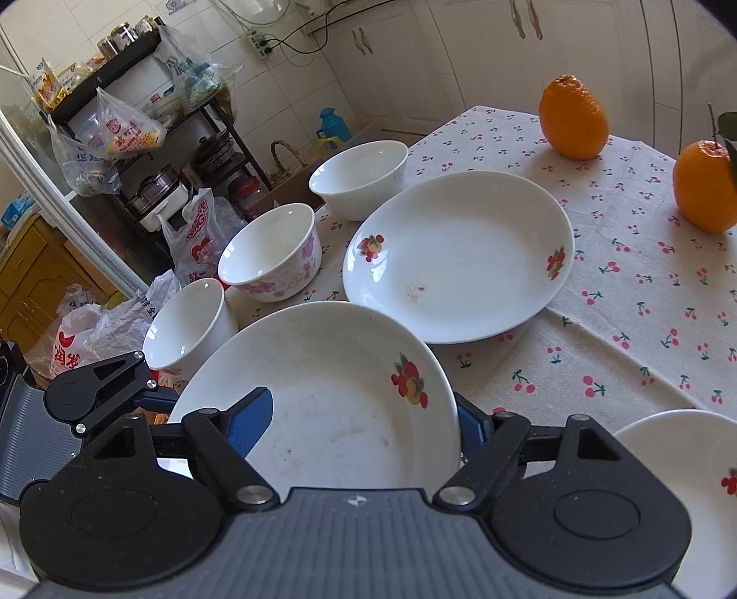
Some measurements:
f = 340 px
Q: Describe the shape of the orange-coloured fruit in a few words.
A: Round, roughly spherical
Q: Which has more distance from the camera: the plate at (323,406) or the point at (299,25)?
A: The point at (299,25).
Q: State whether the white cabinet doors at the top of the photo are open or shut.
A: The white cabinet doors are shut.
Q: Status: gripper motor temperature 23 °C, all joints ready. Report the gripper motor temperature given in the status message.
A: The gripper motor temperature is 23 °C.
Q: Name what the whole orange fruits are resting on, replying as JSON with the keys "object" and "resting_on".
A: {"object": "oranges", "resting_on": "tablecloth"}
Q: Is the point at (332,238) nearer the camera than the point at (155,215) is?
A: Yes.
